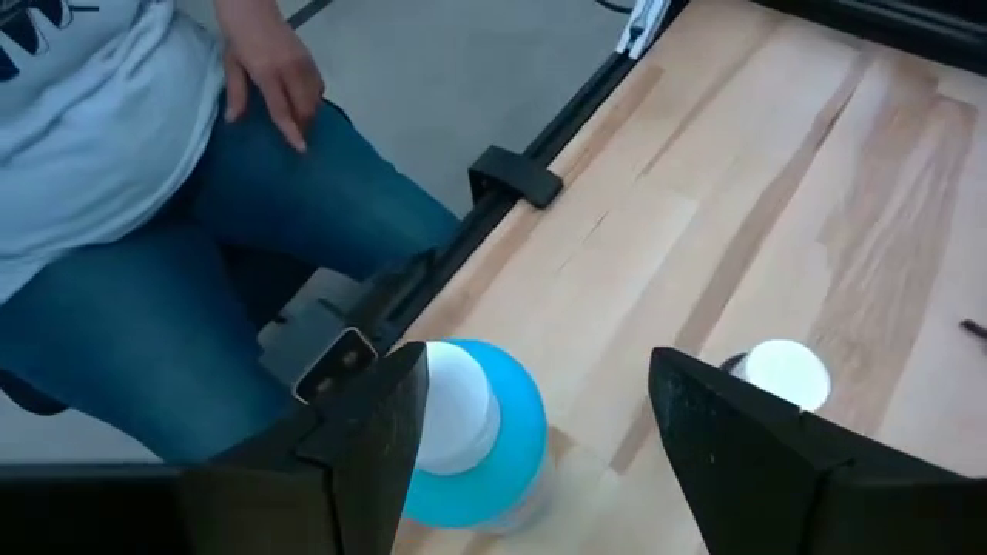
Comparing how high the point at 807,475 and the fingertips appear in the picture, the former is lower.
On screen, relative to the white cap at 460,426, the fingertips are higher.
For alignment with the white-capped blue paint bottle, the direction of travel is left.
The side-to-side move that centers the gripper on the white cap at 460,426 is 2cm left.
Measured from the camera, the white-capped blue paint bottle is 13cm away.
